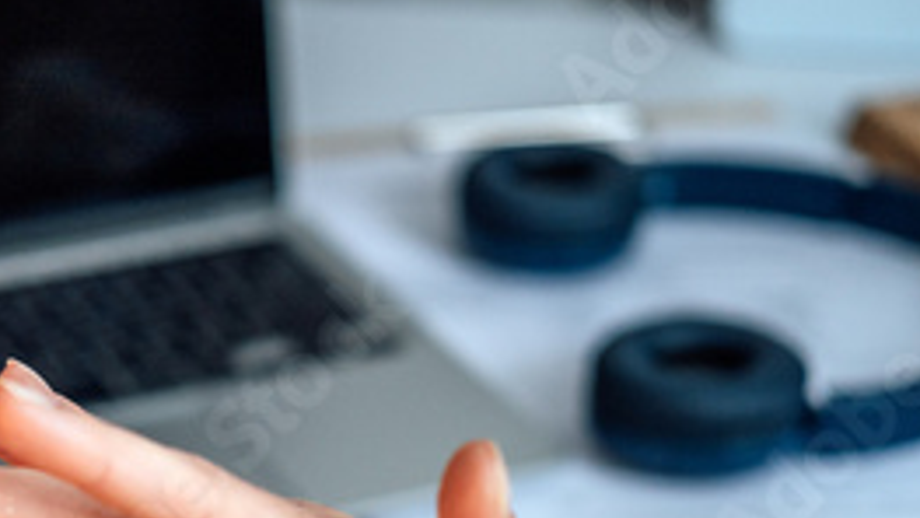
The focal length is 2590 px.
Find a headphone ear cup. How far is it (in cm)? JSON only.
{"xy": [697, 397], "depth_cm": 76.7}
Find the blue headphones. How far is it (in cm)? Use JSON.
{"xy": [722, 358], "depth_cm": 81.2}
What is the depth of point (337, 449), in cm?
78.0
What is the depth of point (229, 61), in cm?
89.5
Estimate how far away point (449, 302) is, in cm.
89.6
